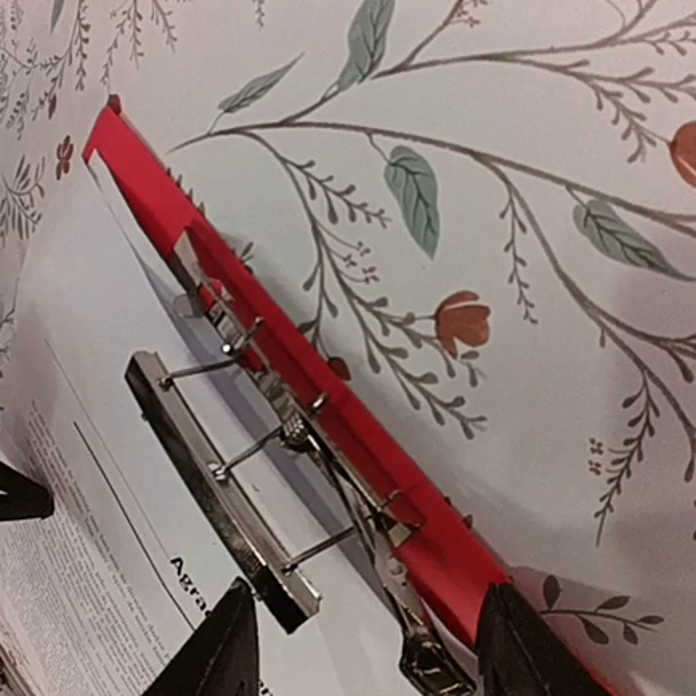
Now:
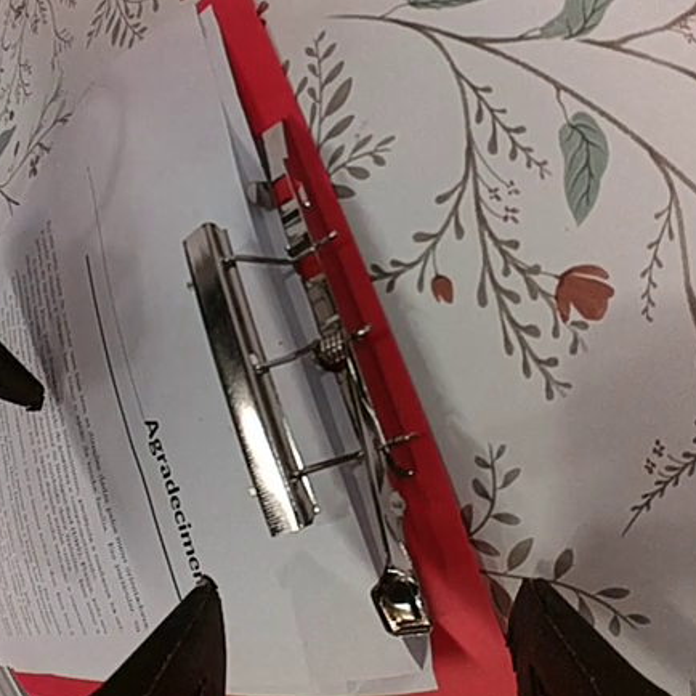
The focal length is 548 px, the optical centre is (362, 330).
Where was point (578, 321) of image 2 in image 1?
[467, 352]
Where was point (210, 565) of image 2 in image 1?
hidden
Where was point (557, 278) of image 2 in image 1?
[432, 318]
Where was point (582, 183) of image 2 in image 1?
[422, 216]
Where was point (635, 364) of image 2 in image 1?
[538, 372]
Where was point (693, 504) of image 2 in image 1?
[656, 488]
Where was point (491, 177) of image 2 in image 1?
[341, 246]
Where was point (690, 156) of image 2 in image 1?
[512, 140]
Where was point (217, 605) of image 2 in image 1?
on the gripper
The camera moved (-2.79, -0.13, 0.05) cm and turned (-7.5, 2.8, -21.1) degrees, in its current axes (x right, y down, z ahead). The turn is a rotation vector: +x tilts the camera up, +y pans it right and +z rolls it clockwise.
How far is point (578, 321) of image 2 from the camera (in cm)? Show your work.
In image 1: (467, 352)
Lens distortion: too large to triangulate
Depth by eye ≈ 10.2 cm
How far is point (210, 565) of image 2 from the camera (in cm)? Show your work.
In image 1: hidden, so can't triangulate
Depth by eye ≈ 13.9 cm
